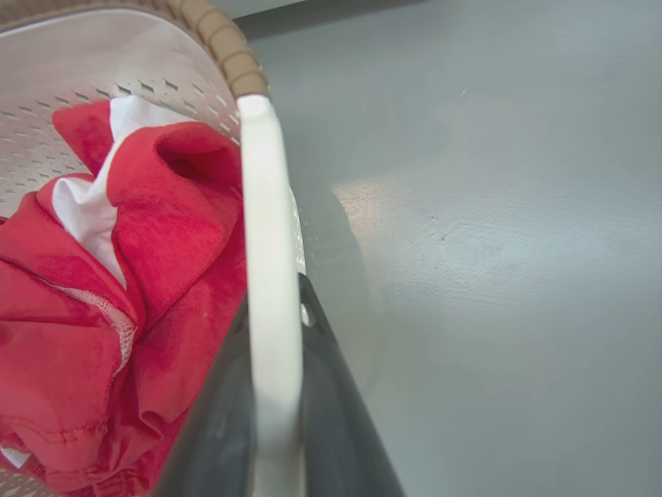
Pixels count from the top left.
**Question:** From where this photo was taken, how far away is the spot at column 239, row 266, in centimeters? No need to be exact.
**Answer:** About 17 cm.

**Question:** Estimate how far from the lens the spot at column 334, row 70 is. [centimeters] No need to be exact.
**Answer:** Maybe 26 cm.

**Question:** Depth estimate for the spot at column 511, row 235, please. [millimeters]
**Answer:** About 231 mm from the camera.

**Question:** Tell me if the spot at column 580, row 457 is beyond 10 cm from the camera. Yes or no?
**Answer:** Yes

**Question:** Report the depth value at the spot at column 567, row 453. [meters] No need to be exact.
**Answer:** Approximately 0.20 m.

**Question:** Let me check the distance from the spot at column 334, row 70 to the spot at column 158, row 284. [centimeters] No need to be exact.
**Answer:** roughly 20 cm

